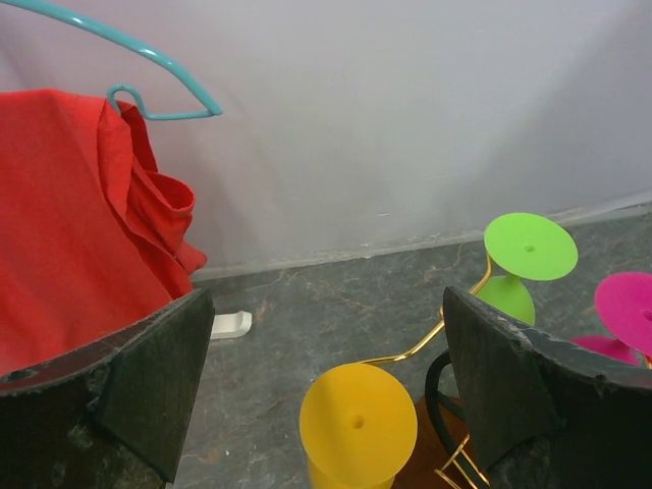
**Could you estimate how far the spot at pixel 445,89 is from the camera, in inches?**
~18 in.

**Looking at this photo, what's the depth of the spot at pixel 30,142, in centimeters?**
~29 cm.

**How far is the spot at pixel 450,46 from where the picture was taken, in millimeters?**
~429 mm.

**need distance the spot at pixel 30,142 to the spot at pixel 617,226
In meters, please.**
~0.85 m.

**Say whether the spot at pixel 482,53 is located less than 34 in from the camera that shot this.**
Yes.

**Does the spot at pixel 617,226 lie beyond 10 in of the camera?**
Yes.

